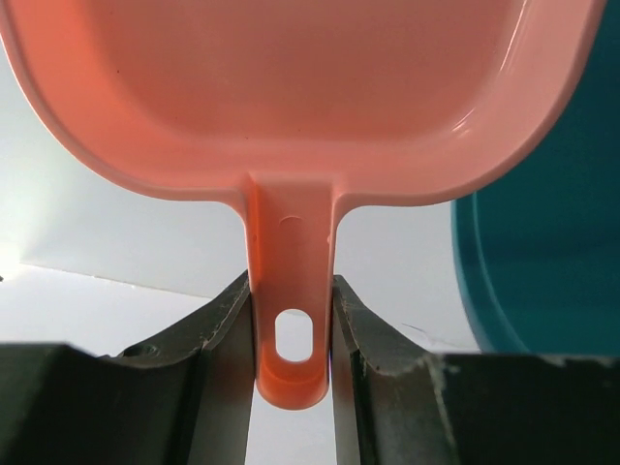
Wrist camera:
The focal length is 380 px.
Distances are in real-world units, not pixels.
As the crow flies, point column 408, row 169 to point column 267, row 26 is 0.06 m.
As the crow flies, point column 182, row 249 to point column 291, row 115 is 0.54 m.
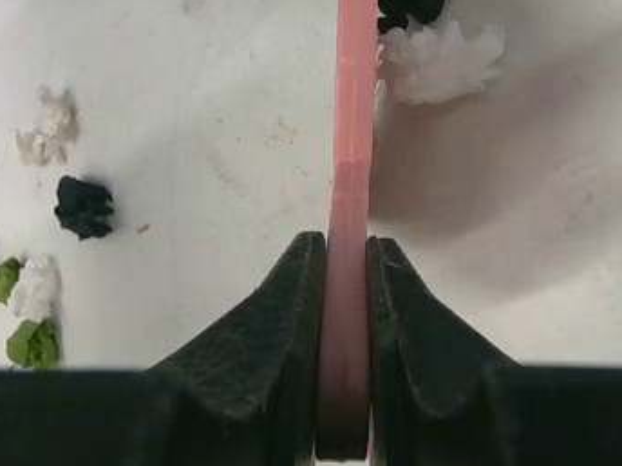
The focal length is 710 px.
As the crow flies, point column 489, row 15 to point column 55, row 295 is 0.35 m.
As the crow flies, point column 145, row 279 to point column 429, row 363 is 0.35 m.
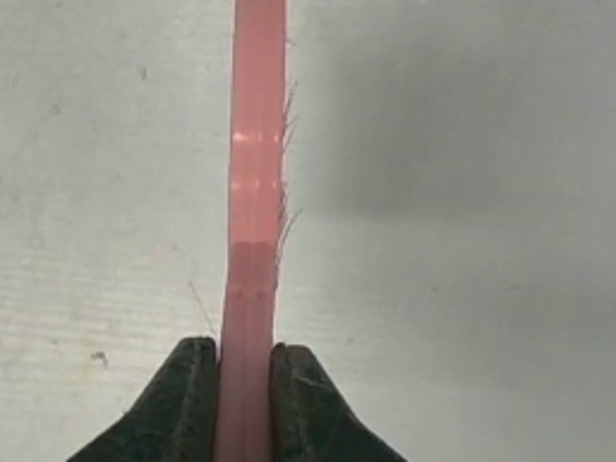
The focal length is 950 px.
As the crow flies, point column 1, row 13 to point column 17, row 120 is 0.04 m.
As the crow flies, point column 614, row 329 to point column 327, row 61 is 0.15 m.
